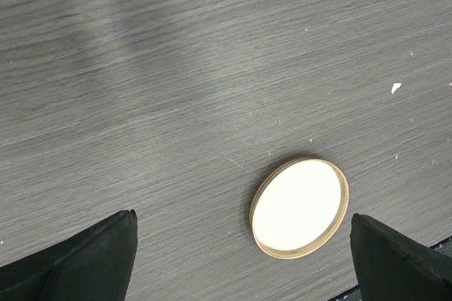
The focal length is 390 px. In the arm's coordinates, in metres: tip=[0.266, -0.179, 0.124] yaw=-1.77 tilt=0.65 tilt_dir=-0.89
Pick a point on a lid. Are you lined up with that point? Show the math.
Lid: at (298, 208)
Where the gripper would land if lowered vertically: (167, 140)
Gap right in the image ~ 0.097 m
Gap up in the image ~ -0.068 m
Image right, in the arm's axes = (cos(yaw), sin(yaw)) = (cos(-1.77), sin(-1.77)) = (-0.198, -0.980)
Image up, in the arm's axes = (-sin(yaw), cos(yaw)) = (0.980, -0.198)
Move = gap right * image right + gap up * image up = 0.097 * (-0.198, -0.980) + (-0.068) * (0.980, -0.198) = (-0.086, -0.082) m
Goal = tip + move = (0.266, -0.179) + (-0.086, -0.082) = (0.180, -0.261) m
Distance to move = sqrt((-0.086)**2 + (-0.082)**2) = 0.119 m
Lined up (within 0.02 m)? 0.119 >= 0.02, so no
